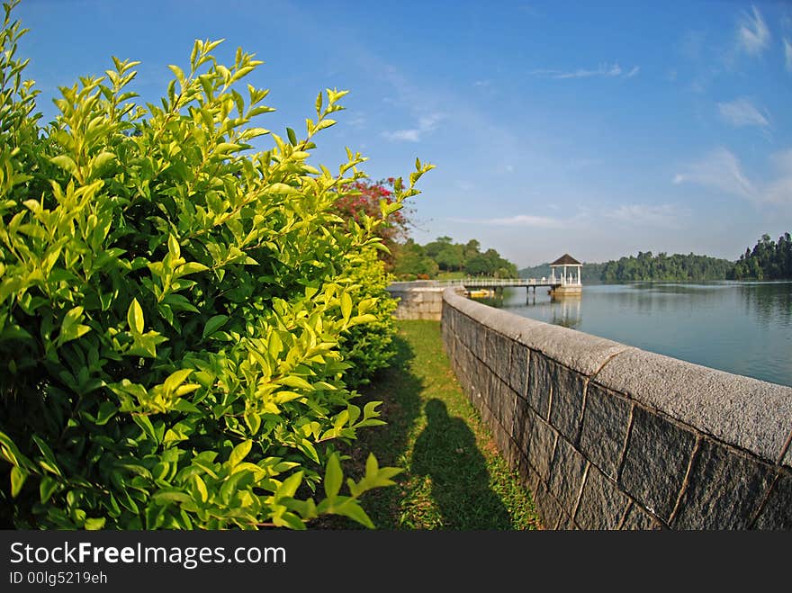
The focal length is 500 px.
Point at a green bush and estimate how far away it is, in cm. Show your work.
Position in the image: (377, 332)
Opposite edges: (364, 384), (373, 249)
Size in pixels = √((373 − 364)² + (384 − 249)²) = 135 px
Real size ≈ 125.9 cm
Depth = focal length × real size / size in pixels = 500 × 125.9 / 135 = 466.3 cm
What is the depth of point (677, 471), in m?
1.785
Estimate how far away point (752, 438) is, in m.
1.598
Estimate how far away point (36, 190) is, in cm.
152.6
